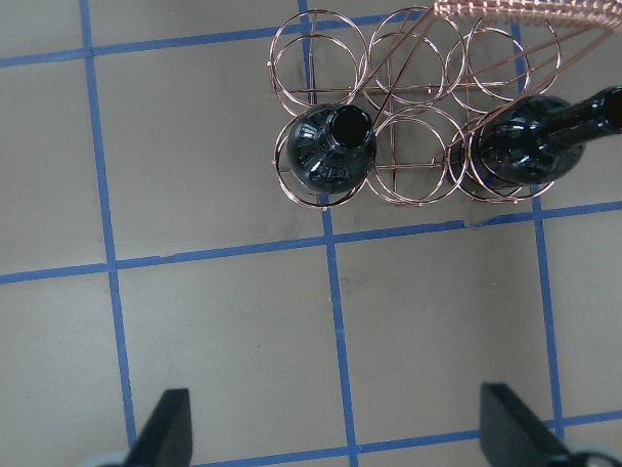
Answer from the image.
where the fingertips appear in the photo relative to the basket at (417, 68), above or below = Below.
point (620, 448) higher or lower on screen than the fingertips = Lower.
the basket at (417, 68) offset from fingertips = 12.1cm right, then 19.4cm up, then 38.4cm forward.
